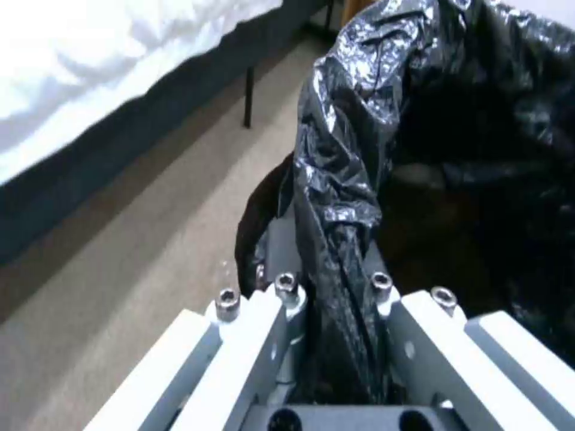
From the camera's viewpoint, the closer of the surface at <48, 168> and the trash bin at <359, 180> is the trash bin at <359, 180>.
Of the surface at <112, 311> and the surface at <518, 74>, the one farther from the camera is the surface at <112, 311>.
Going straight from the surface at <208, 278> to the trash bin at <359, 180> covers 58.6cm.
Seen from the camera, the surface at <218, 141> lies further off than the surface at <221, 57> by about 26.2cm.
